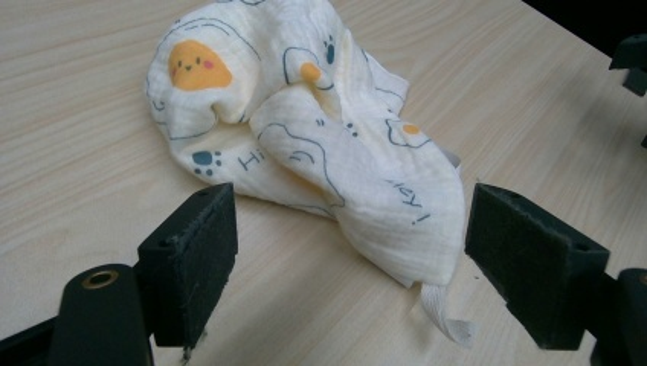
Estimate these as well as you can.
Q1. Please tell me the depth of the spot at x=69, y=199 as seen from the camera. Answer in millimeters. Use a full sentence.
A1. The camera sees the spot at x=69, y=199 at a depth of 152 millimeters.

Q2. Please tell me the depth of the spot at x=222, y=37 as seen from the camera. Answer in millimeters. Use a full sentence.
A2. The camera sees the spot at x=222, y=37 at a depth of 176 millimeters.

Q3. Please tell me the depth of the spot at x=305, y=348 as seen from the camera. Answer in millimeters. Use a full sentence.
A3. The camera sees the spot at x=305, y=348 at a depth of 142 millimeters.

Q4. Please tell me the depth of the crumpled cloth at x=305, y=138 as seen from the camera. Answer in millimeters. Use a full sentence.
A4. The camera sees the crumpled cloth at x=305, y=138 at a depth of 144 millimeters.

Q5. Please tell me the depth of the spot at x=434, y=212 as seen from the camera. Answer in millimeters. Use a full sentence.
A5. The camera sees the spot at x=434, y=212 at a depth of 154 millimeters.

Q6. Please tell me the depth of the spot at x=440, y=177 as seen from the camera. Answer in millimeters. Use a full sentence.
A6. The camera sees the spot at x=440, y=177 at a depth of 167 millimeters.

